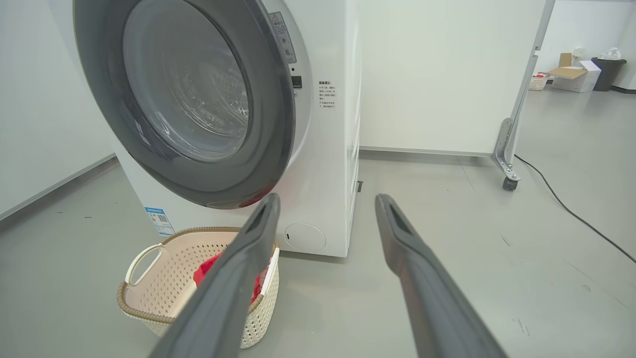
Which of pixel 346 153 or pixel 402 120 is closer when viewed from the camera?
pixel 346 153

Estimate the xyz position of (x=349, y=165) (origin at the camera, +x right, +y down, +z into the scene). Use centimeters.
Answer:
(7.1, -7.4, 54.6)

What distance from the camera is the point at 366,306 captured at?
1.850ft

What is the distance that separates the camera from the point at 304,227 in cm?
61.9

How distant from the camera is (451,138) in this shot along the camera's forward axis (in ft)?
3.35

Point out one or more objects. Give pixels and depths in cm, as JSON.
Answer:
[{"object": "basket", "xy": [149, 293], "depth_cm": 50.7}]

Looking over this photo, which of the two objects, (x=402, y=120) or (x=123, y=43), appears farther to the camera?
(x=402, y=120)

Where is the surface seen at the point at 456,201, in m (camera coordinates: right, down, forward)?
(0.505, 0.008, 0.876)

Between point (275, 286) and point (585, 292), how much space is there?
2.377 feet

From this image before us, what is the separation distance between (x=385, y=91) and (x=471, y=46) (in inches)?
12.68

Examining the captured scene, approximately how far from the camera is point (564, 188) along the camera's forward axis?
2.932 ft

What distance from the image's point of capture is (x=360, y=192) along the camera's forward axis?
96.6 centimetres

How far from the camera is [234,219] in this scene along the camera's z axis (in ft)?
2.10

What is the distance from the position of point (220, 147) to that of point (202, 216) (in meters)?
0.22

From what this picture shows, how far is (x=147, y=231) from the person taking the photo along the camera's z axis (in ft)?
2.71

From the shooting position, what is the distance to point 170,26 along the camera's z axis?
0.42m

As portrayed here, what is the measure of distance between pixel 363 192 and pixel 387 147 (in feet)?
0.95

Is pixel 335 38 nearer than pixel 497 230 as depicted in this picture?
Yes
